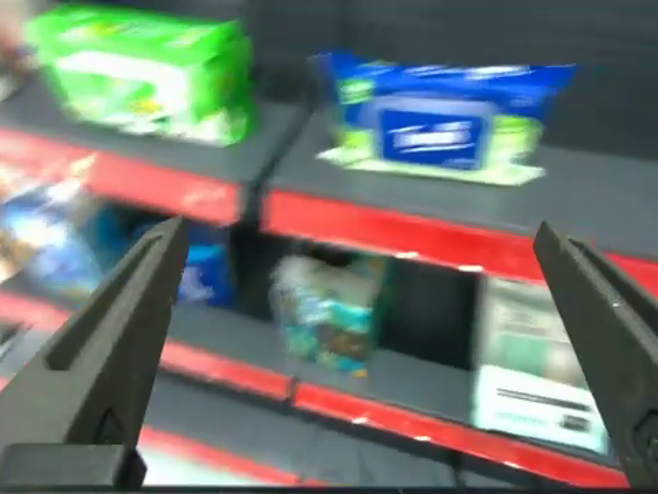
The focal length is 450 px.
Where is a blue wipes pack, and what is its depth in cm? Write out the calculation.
Position in the image: (436, 121)
Endpoints: (336, 114), (541, 125)
Span in pixels = √((541 − 336)² + (125 − 114)²) = 205 px
True span ≈ 17.8 cm
Distance from the camera = focal length × true span / span in pixels = 450 × 17.8 / 205 = 39.1 cm
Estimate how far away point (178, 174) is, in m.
0.47
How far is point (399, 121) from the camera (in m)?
0.40
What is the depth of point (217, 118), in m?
0.46
